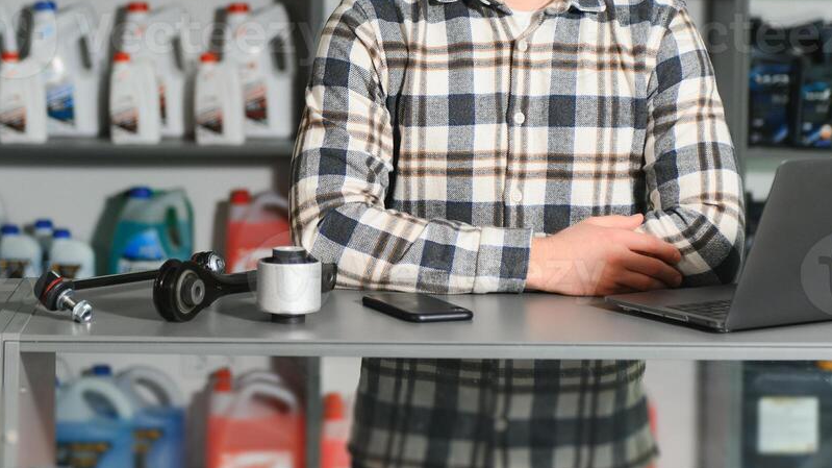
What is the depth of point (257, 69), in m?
3.941
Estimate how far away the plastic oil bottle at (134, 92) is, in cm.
387.3
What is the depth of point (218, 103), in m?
3.879
